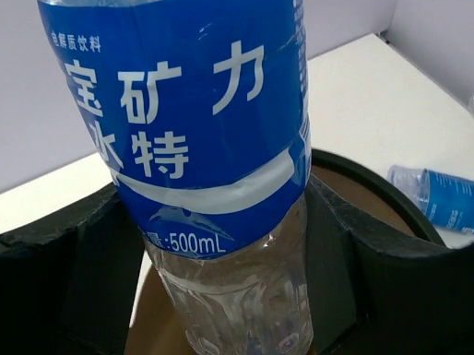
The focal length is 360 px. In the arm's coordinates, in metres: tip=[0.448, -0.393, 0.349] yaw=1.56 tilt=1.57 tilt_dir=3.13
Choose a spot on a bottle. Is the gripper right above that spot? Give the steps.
Bottle: at (457, 204)
Where the gripper would land: (250, 338)
Offset right in the image ≈ 0.248 m
Offset up in the image ≈ 0.128 m
Image right, in the arm's axes = (cos(yaw), sin(yaw)) = (cos(1.56), sin(1.56)) = (0.011, 1.000)
Image up, in the arm's axes = (-sin(yaw), cos(yaw)) = (-1.000, 0.011)
Move = offset right · image right + offset up · image up = 0.248 · (0.011, 1.000) + 0.128 · (-1.000, 0.011) = (-0.125, 0.249) m
Target = tip + move = (0.448, -0.393) + (-0.125, 0.249) = (0.323, -0.144) m
Distance to move = √((-0.125)² + 0.249²) = 0.279 m
Lined up (within 0.02 m)? 0.279 ≥ 0.02, so no
